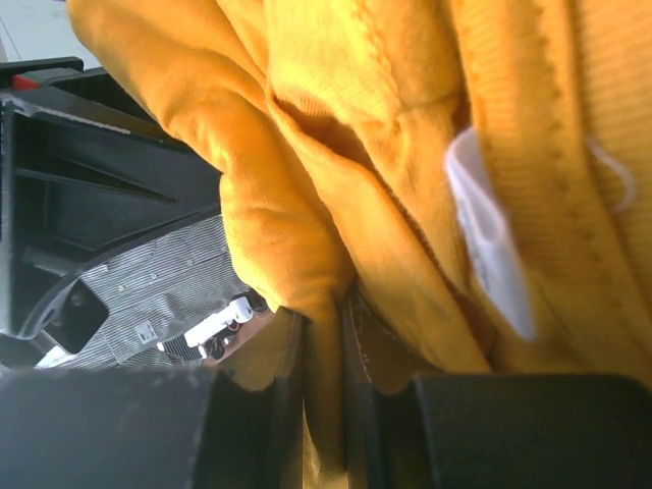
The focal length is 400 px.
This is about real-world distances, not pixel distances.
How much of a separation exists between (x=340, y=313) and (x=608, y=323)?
0.068 metres

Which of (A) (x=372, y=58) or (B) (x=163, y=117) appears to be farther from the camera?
(B) (x=163, y=117)

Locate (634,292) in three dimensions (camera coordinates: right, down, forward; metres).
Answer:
(0.057, 0.008, 0.073)

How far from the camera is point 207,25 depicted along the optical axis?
12.7 centimetres

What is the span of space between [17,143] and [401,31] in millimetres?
124

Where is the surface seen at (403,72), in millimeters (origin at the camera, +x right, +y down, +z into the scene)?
(16, -37, 83)

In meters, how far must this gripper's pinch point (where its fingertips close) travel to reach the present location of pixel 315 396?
0.046

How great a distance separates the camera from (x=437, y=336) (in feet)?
0.333

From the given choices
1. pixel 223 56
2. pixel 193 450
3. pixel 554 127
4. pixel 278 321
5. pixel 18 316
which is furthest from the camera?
pixel 18 316

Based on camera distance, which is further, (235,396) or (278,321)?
(278,321)

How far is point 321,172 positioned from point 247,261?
0.119 ft

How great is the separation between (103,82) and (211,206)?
0.200ft

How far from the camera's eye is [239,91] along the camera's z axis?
13.1cm

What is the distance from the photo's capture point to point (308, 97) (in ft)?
0.338

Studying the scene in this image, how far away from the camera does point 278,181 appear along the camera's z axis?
0.125 m

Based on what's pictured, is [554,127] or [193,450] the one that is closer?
[193,450]

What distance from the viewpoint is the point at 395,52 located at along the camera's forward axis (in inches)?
3.19

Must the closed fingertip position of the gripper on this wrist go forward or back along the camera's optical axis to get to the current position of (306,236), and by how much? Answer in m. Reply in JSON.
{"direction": "back", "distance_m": 0.028}

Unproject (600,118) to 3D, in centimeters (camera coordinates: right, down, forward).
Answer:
(4.7, -2.2, 6.7)

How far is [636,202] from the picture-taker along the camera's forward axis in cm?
6.8

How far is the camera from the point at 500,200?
0.081m

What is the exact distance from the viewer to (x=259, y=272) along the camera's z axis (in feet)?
0.398

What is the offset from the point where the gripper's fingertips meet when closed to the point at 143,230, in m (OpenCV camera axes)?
(-0.071, -0.025, 0.007)

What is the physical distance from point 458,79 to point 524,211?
0.101ft

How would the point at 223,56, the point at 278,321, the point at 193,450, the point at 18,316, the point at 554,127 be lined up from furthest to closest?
1. the point at 18,316
2. the point at 223,56
3. the point at 278,321
4. the point at 554,127
5. the point at 193,450

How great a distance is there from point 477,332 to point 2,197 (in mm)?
157

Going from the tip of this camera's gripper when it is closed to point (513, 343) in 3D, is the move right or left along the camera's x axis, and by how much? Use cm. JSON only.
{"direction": "right", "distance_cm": 4.5}
